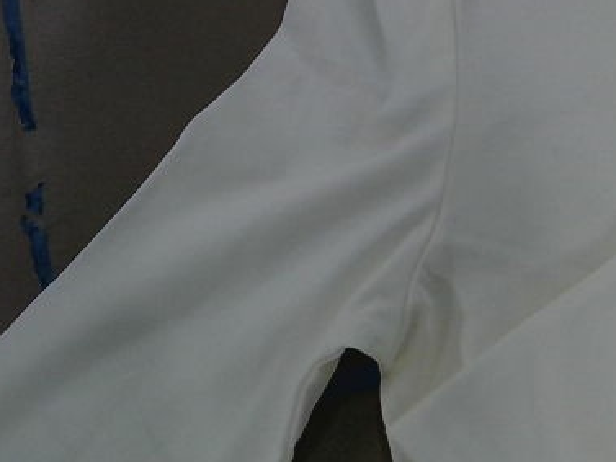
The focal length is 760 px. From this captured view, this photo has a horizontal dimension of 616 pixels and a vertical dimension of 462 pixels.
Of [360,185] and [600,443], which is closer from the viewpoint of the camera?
[600,443]

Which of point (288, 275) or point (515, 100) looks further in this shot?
point (288, 275)

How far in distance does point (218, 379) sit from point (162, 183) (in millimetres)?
90

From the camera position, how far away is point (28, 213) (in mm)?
360

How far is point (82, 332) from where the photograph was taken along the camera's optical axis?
34.1cm

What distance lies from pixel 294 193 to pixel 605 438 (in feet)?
0.49

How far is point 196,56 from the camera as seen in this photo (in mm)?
342

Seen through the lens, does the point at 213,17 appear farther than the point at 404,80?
Yes

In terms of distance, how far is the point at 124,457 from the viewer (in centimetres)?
32.6

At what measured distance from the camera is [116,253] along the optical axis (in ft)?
1.12

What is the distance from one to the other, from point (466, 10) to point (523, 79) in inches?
1.49

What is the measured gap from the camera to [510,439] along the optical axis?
0.28 metres

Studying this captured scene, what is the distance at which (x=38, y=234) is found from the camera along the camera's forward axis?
0.36 meters

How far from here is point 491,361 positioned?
0.920 ft

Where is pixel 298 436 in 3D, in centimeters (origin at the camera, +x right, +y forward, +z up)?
(-0.4, 30.4, -8.2)

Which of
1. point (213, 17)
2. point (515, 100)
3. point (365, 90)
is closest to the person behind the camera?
point (515, 100)

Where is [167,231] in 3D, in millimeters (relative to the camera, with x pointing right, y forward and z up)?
(-62, 335, 0)

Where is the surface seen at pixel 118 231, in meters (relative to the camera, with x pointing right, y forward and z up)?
(-0.086, 0.343, 0.000)

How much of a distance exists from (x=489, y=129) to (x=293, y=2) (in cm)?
10.4

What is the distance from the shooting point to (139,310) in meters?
0.33

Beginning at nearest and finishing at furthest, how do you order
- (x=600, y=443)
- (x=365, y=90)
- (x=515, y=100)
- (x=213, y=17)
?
(x=600, y=443) < (x=515, y=100) < (x=365, y=90) < (x=213, y=17)

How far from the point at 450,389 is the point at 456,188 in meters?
0.08

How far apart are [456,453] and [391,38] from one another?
0.546 ft
